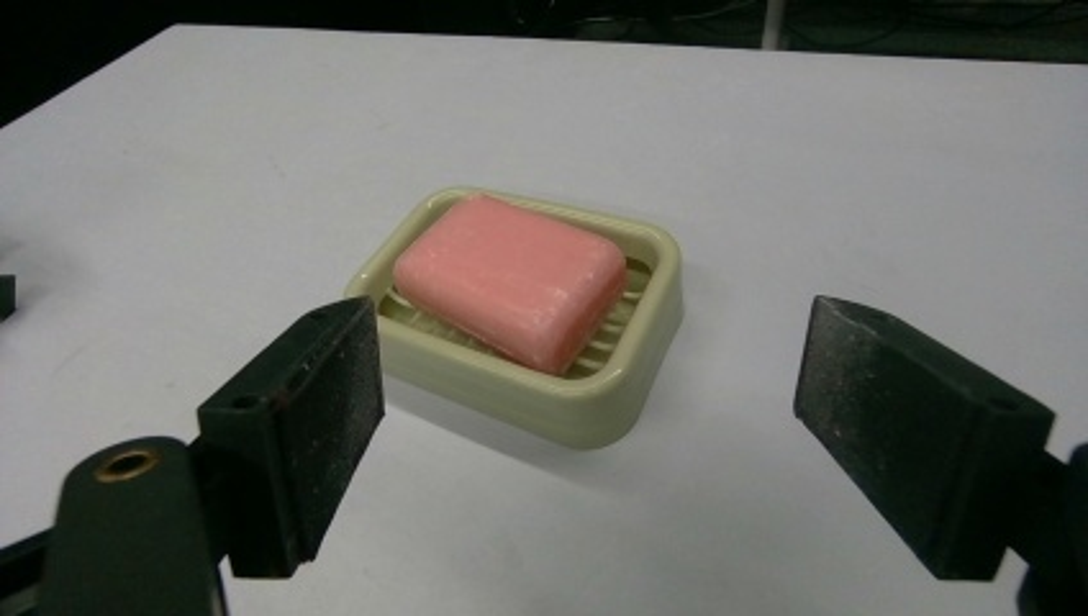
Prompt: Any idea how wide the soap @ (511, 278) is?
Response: 5.3 cm

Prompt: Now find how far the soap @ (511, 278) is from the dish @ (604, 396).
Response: 5.2 cm

